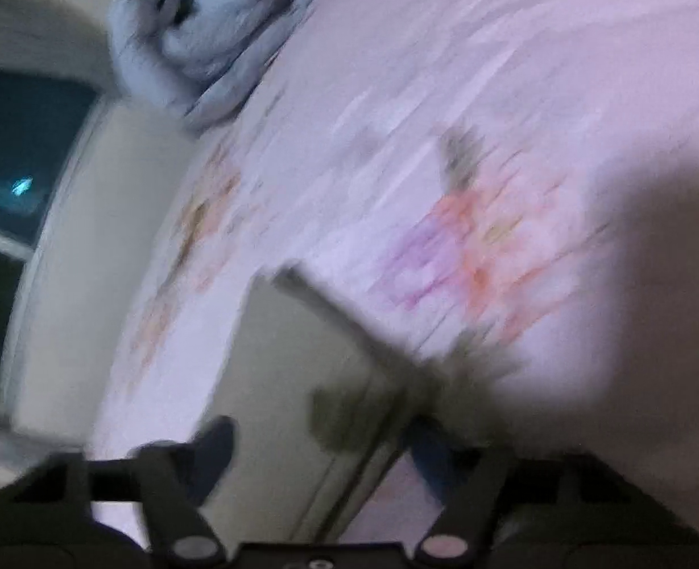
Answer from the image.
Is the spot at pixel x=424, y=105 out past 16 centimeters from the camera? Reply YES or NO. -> YES
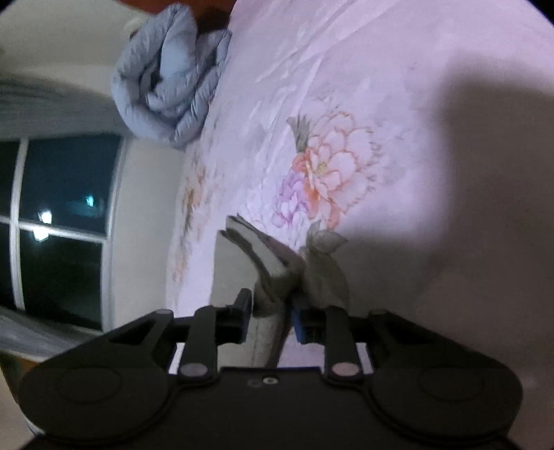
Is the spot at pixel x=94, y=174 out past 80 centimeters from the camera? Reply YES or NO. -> YES
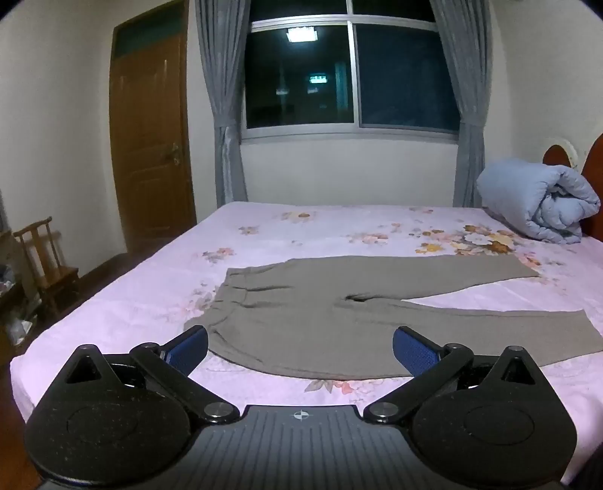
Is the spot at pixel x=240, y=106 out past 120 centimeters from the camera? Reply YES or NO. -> YES
